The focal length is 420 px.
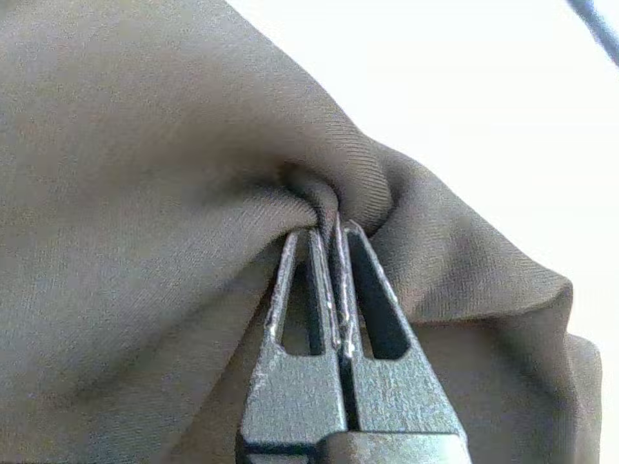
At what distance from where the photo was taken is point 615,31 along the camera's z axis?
35.5 centimetres

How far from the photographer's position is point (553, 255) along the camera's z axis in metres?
0.262

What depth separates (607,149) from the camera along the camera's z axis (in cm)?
31.1

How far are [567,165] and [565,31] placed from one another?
0.391ft

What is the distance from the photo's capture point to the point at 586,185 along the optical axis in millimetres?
292

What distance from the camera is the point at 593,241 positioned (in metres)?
0.280

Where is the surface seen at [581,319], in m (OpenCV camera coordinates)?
(0.162, 0.053, 0.255)

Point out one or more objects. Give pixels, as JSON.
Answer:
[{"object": "garment", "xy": [129, 194]}]

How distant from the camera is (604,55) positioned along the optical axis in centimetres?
34.1

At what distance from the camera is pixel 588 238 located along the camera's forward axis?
0.278 m

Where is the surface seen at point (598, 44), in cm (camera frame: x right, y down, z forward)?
(22.9, -14.9, 34.2)

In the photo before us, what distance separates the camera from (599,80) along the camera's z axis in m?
0.330
